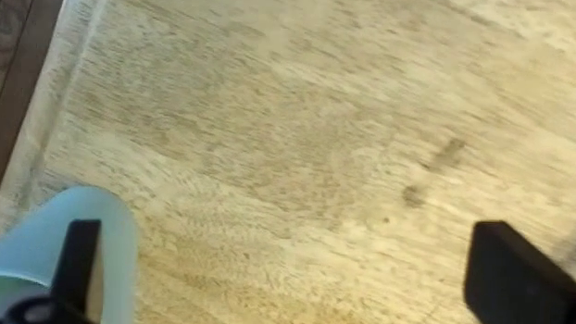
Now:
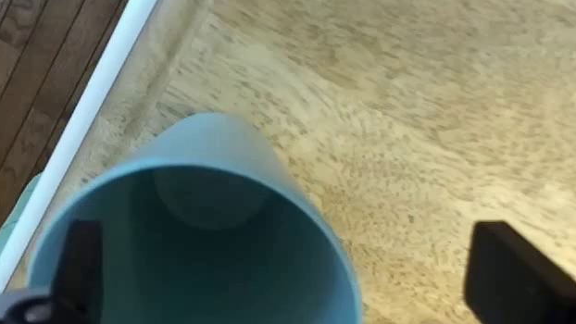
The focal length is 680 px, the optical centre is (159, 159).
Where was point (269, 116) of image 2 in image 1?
[124, 185]
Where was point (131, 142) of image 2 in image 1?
[23, 212]
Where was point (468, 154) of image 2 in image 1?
[280, 203]
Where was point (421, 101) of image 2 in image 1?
[238, 166]
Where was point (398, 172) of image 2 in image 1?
[229, 220]
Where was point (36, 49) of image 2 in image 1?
[19, 70]
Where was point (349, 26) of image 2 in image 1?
[172, 114]
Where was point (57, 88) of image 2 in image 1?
hidden
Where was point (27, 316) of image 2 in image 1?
on the gripper
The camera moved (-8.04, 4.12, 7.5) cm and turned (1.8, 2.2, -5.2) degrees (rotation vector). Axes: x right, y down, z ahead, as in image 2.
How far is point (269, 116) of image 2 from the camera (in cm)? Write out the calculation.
Match in image 1: (124, 185)
Lens distortion: small
Corrected for the turn = (124, 185) rotated by (-1.8, -2.2, 5.2) degrees = (95, 202)
Disparity in x = 95 - 269 = -174 px
Pixels from centre = 95 - 159 = -64 px
Depth = (focal length · move right - pixels from centre · move ahead) / disparity = (680 · (-8.04) - (-64) · 7.5) / (-174) = (-5467.2 - (-480)) / (-174) = -4987.2 / (-174) = 28.7 cm
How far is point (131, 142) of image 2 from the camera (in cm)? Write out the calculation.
Match in image 1: (23, 212)
Lens distortion: small
Corrected for the turn = (23, 212) rotated by (-1.8, -2.2, 5.2) degrees = (-10, 220)
Disparity in x = -10 - 131 = -141 px
Pixels from centre = -10 - 159 = -169 px
Depth = (focal length · move right - pixels from centre · move ahead) / disparity = (680 · (-8.04) - (-169) · 7.5) / (-141) = (-5467.2 - (-1267.5)) / (-141) = -4199.7 / (-141) = 29.8 cm
